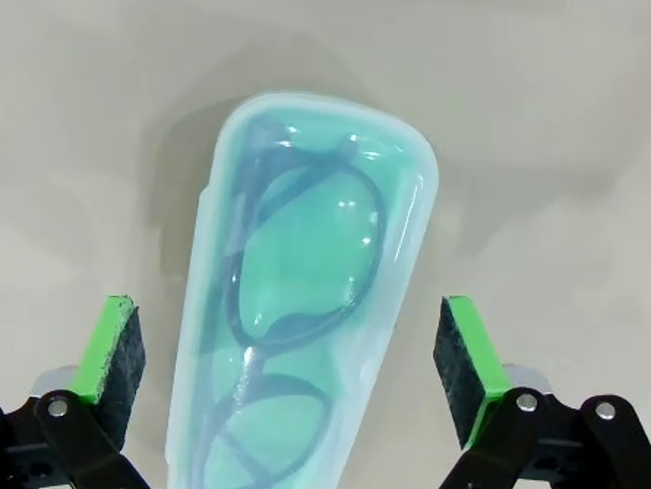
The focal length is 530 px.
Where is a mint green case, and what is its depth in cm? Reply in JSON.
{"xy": [318, 195], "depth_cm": 16.4}
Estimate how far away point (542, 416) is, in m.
0.09
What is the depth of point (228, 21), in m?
0.15
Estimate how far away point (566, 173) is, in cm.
17.8
